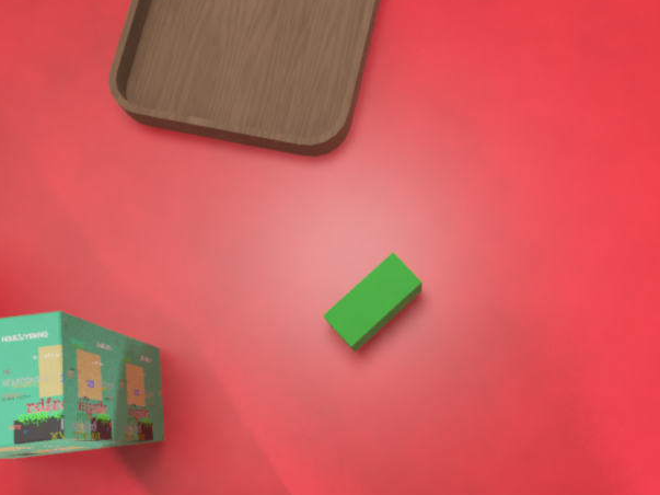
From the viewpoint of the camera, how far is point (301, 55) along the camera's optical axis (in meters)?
0.61

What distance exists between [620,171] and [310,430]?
0.27 m

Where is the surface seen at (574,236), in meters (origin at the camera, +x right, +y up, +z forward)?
(0.164, 0.008, 0.561)

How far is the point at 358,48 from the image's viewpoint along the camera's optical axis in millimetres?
582

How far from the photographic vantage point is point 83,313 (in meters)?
0.58

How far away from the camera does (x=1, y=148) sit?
61.7 centimetres

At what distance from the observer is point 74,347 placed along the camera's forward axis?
42.8cm

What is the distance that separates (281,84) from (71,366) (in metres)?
0.27

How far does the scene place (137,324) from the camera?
577 millimetres

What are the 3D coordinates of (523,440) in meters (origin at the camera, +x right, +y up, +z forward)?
(0.124, -0.123, 0.534)

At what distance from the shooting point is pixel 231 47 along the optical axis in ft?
2.02

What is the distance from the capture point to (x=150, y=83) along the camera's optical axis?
2.014 ft

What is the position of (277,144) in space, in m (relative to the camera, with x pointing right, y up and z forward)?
(-0.036, 0.070, 0.581)

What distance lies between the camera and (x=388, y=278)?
1.750 feet
